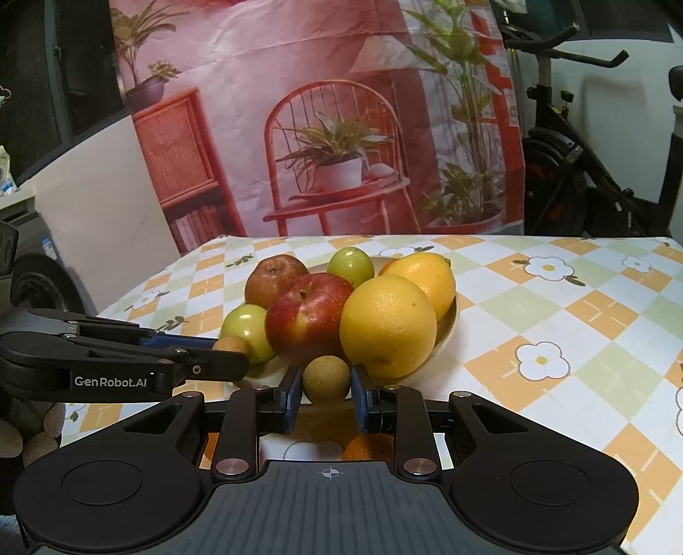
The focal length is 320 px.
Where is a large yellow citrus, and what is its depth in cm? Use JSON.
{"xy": [387, 326], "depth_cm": 15.6}
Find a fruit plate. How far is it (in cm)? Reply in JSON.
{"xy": [269, 372], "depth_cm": 23.6}
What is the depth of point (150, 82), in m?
0.629
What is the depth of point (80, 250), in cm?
103.6
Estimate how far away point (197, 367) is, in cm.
16.1
